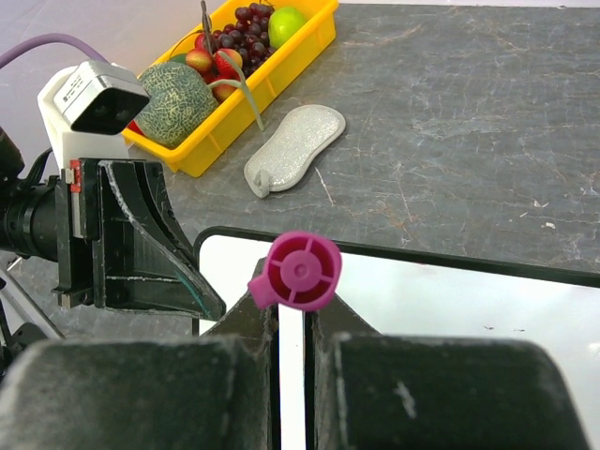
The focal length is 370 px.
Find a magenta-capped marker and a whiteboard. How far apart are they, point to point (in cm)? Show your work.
Magenta-capped marker: at (298, 278), depth ≈ 8.1 cm
Whiteboard: at (409, 299), depth ≈ 19.1 cm
Difference across the image ≈ 6.4 cm
Depth difference = 19.1 - 8.1 = 11.0 cm
Straight-line distance = sqrt(difference across the image^2 + depth difference^2) = sqrt(6.4^2 + 11.0^2) = 12.7 cm
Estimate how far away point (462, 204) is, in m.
0.371
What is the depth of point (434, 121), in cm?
44.6
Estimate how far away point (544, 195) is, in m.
0.349
